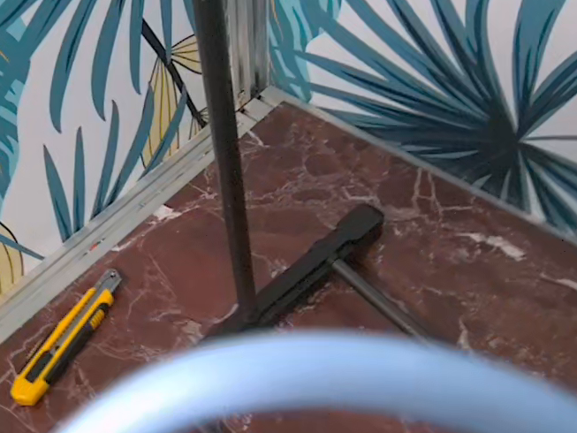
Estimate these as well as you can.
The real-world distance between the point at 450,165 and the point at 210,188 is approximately 248 millimeters.
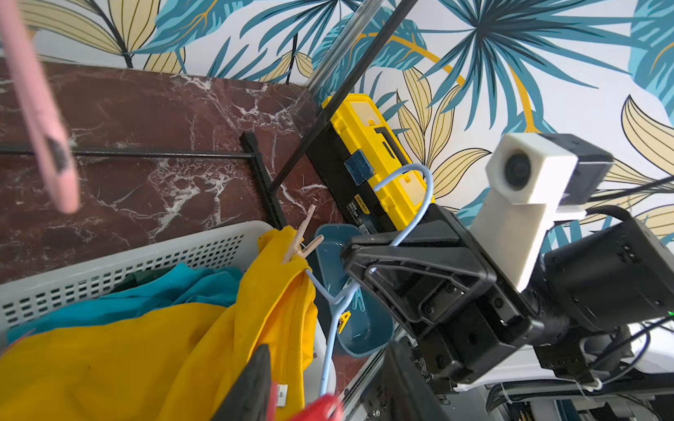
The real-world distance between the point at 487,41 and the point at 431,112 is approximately 186 millimeters.
